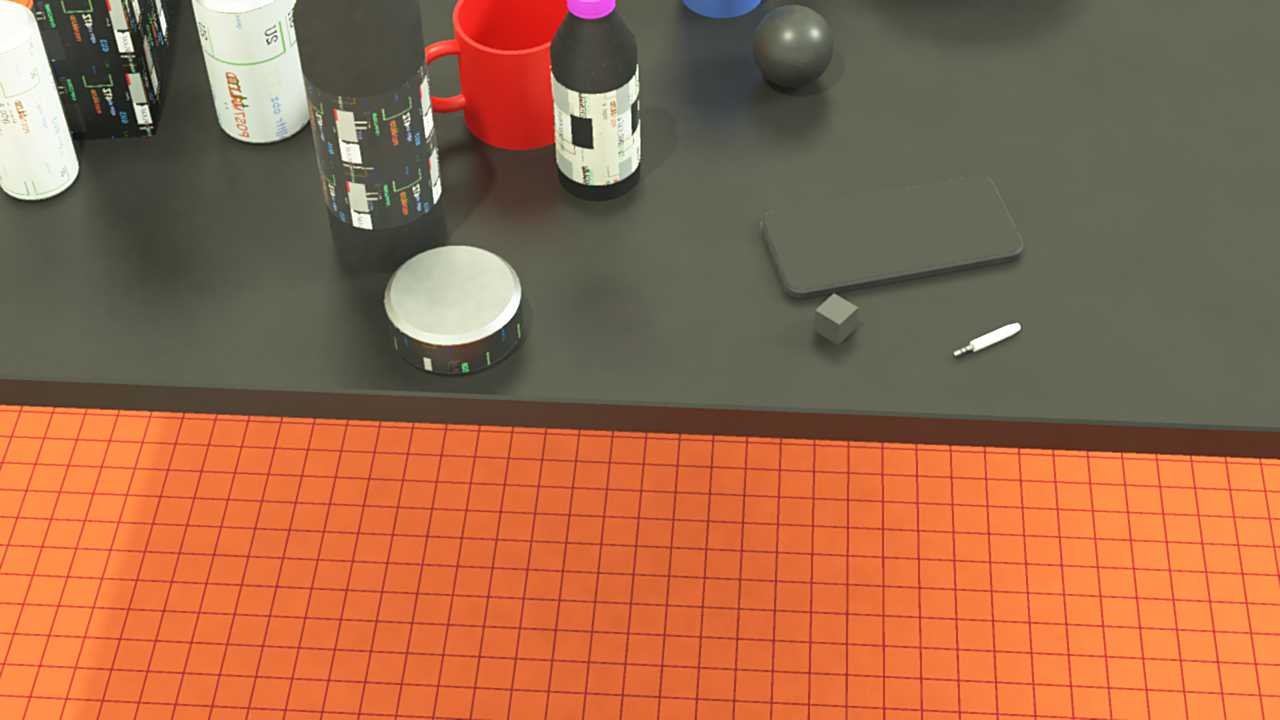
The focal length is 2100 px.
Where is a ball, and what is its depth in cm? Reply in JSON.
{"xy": [793, 46], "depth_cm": 144.0}
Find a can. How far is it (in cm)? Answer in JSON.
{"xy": [454, 309], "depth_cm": 129.7}
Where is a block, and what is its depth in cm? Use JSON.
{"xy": [836, 319], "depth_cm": 130.7}
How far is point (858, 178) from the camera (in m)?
1.419
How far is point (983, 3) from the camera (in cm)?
154.0
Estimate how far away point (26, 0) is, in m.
2.622
